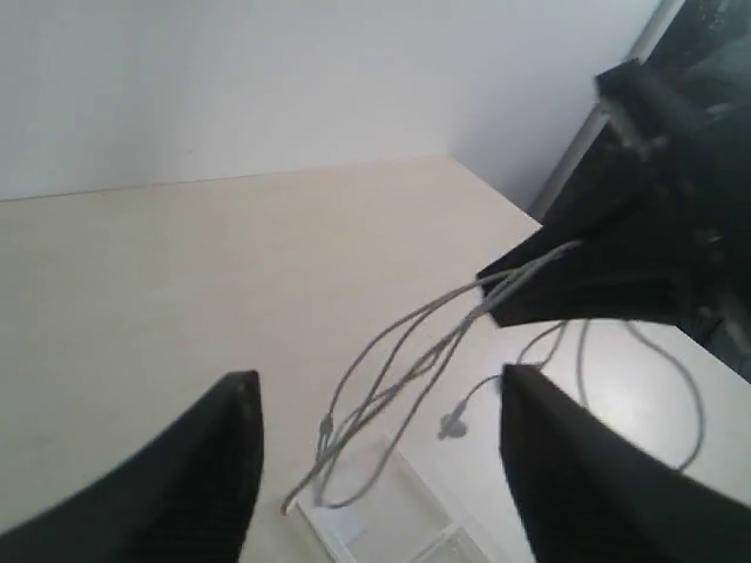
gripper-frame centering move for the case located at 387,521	0.9 centimeters right; 27.5 centimeters down
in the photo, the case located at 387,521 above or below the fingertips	below
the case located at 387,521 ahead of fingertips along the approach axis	24.5 centimeters
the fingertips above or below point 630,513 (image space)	above
